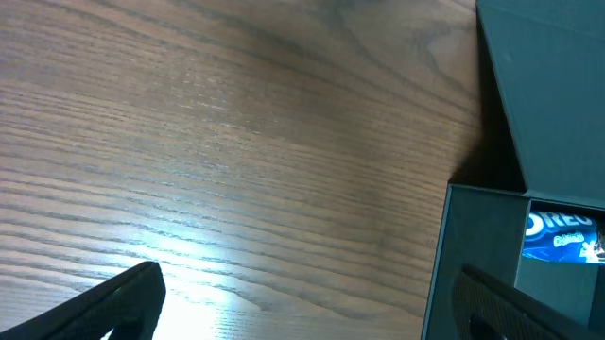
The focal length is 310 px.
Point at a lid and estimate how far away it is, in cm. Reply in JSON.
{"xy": [544, 33], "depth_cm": 28.9}
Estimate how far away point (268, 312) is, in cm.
25.7
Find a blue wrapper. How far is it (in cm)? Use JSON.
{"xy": [561, 234], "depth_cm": 25.8}
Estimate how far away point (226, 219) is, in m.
0.244
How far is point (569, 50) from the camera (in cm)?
29.2
